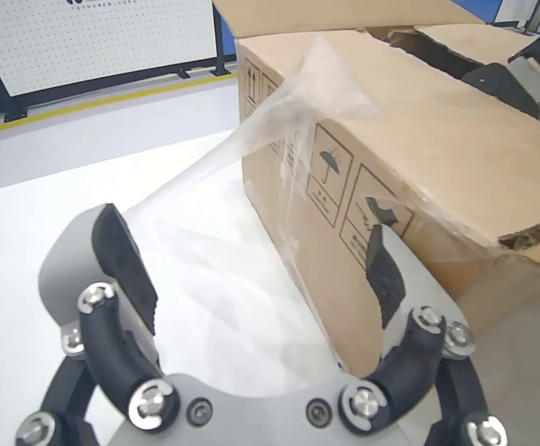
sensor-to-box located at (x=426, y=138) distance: 128 millimetres
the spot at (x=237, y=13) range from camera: 231 millimetres
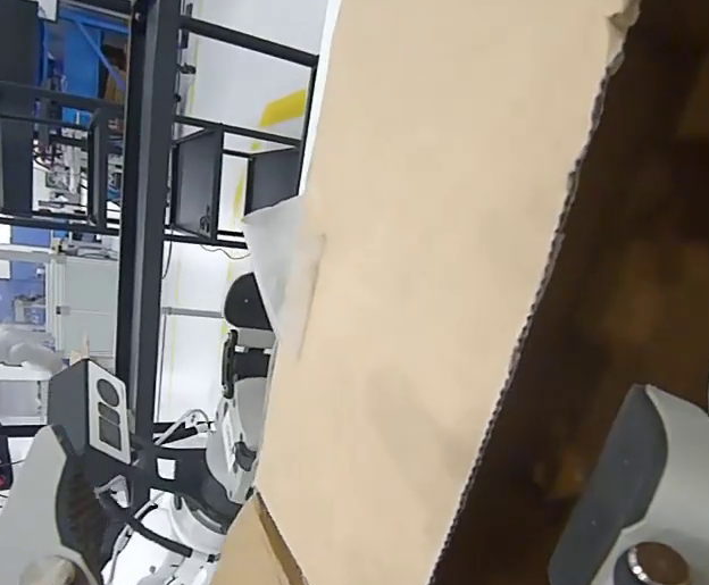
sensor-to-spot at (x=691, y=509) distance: 78 millimetres
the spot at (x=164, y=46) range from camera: 724 millimetres
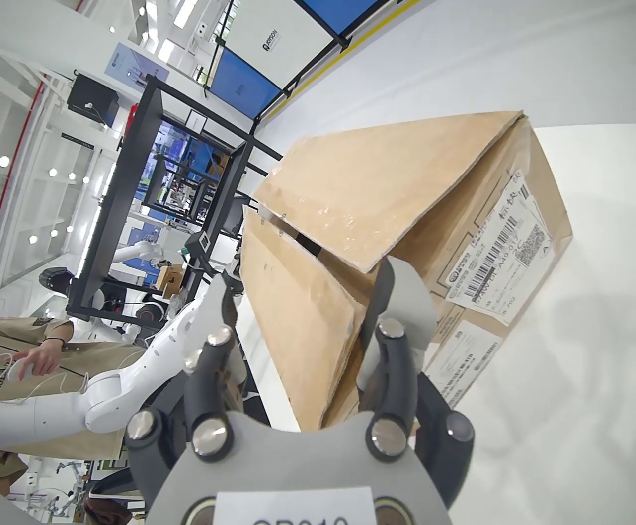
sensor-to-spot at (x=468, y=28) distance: 1154 millimetres
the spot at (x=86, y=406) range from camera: 470 millimetres
